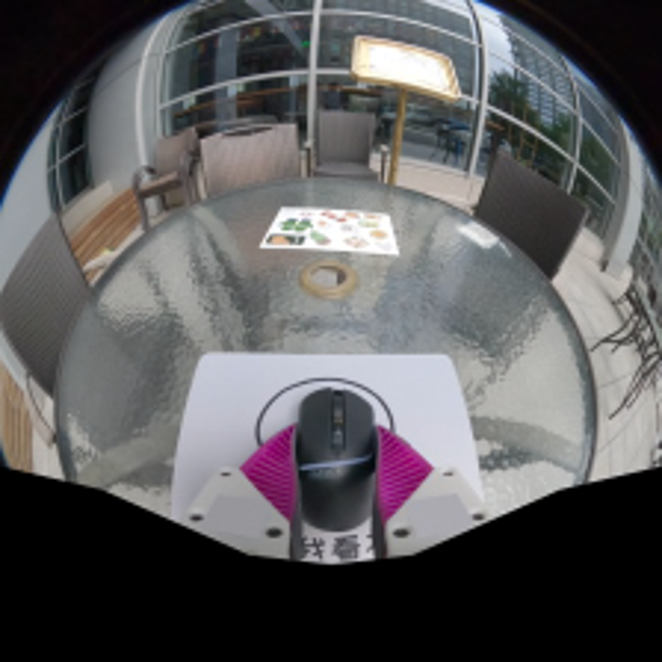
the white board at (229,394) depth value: 227 mm
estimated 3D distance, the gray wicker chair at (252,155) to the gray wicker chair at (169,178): 1579 mm
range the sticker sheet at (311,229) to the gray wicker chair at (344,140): 2126 mm
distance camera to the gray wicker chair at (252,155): 1014 mm
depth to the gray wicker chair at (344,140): 1879 mm
